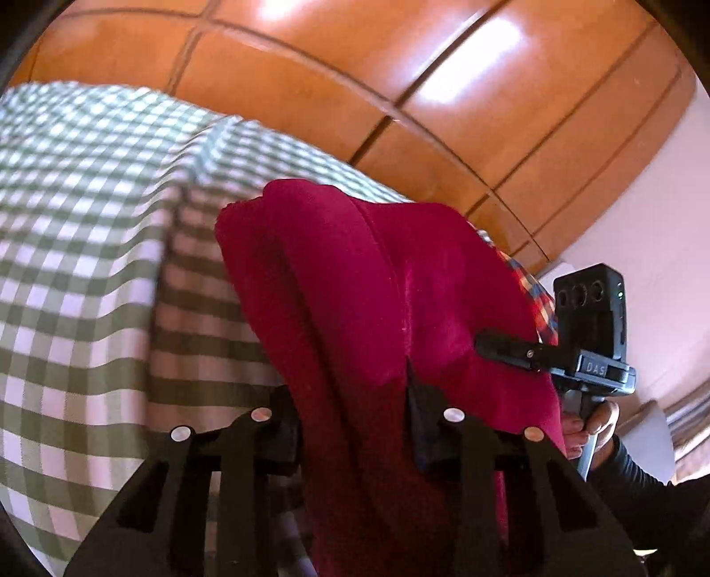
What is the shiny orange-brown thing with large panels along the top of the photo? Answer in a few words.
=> A panelled headboard
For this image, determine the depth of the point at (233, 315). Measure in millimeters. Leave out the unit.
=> 158
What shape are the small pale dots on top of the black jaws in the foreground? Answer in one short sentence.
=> The small dots are round.
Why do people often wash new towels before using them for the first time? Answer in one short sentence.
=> Washing removes loose fibres and leftover finishes so the towels absorb water better.
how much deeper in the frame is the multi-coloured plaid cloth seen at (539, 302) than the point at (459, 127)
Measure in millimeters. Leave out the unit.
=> 143
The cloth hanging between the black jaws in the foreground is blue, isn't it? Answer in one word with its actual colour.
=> Red
